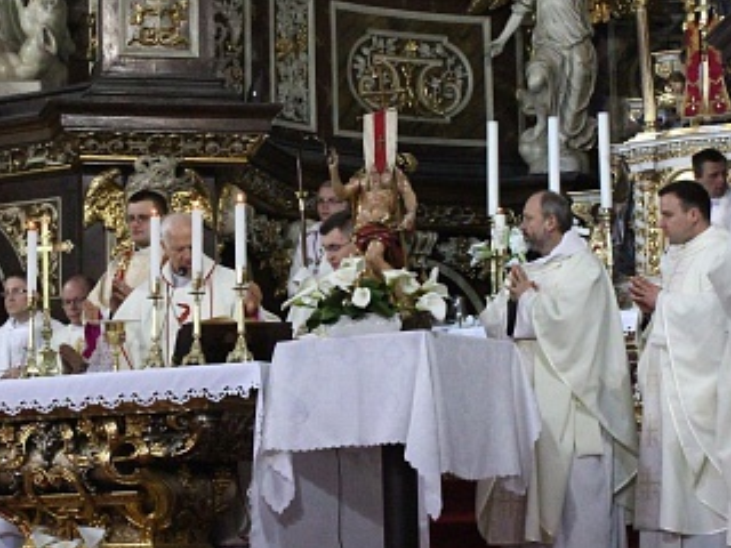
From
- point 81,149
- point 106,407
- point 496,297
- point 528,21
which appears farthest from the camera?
point 528,21

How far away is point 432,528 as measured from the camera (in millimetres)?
12003

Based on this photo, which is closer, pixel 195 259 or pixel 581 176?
pixel 195 259

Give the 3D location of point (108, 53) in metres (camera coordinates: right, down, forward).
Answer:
(-1.59, -1.36, 14.60)

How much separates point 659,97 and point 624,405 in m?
5.80

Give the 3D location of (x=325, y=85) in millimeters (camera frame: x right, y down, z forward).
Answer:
(-276, -1308, 16448)

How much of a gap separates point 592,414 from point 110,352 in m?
2.19

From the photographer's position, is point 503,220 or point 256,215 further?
point 256,215

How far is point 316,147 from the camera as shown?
1615 cm

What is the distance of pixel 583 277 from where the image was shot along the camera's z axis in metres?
10.5

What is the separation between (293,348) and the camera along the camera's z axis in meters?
8.67

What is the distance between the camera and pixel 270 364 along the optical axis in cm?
879

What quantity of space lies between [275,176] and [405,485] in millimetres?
6934

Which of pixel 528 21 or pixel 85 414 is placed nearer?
pixel 85 414

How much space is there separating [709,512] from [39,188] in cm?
606

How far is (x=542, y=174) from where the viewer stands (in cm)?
1676

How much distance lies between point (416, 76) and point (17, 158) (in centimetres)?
348

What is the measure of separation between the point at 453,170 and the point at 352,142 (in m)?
0.79

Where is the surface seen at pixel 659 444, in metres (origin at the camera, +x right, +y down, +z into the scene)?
(1.27, 0.74, 10.46)

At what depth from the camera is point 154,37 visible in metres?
14.7

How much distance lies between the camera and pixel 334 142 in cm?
1644

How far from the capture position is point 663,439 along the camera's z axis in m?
10.1

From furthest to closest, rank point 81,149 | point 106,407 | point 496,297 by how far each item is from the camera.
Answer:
point 81,149 → point 496,297 → point 106,407
